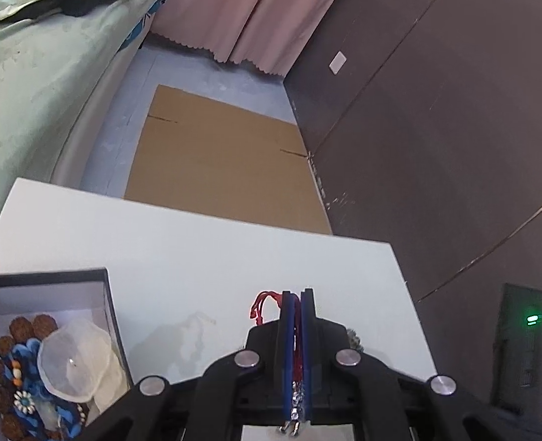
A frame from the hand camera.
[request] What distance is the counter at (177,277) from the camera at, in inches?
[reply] roughly 9.6 in
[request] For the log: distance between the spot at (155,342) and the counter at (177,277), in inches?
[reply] roughly 2.3 in
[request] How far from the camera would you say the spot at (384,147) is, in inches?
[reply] roughly 36.0 in
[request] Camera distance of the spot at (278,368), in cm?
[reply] roughly 7.9 cm
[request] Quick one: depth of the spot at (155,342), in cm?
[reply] roughly 20.3 cm
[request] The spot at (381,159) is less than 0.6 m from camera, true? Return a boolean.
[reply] false
